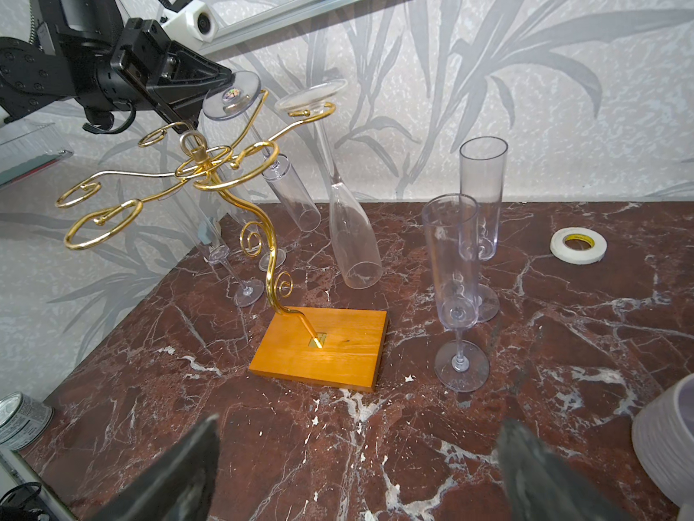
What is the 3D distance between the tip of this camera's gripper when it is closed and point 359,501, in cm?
31.6

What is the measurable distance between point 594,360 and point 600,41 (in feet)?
1.41

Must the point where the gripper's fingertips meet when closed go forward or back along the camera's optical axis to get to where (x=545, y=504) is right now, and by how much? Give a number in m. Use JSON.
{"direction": "back", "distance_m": 0.024}

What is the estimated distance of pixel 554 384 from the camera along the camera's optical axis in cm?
35.0

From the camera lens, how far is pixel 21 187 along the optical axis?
0.61 metres

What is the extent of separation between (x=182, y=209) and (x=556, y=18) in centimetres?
95.4

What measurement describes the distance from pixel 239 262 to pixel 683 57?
859 millimetres

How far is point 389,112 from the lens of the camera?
622 mm

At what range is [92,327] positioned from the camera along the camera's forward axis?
28.77 inches

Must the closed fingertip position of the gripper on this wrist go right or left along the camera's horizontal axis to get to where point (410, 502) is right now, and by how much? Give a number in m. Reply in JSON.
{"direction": "right", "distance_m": 0.069}

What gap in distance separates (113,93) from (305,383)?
0.43 meters

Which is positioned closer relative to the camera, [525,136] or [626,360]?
[626,360]

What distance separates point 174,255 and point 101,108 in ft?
1.89

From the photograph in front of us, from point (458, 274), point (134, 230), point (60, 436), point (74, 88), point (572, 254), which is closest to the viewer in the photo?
point (458, 274)

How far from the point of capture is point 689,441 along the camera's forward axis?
0.22 metres

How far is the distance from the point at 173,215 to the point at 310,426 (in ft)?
2.42

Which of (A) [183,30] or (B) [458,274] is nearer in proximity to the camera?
(B) [458,274]

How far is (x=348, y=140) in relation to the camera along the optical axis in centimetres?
70.8

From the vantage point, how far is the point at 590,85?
460mm

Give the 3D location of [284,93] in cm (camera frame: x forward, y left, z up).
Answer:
(69.3, 14.5, 36.6)

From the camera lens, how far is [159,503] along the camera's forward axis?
2.63 inches

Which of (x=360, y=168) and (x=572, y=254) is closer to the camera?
(x=572, y=254)

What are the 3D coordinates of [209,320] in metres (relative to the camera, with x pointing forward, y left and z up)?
(0.625, 0.288, -0.119)

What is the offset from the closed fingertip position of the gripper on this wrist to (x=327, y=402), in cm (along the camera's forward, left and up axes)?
(33.0, 2.9, -14.2)

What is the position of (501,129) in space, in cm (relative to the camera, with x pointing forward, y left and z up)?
(55.5, -29.7, 23.6)

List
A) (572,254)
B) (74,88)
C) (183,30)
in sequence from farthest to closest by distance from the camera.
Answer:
(572,254)
(183,30)
(74,88)

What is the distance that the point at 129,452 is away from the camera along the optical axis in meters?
0.47
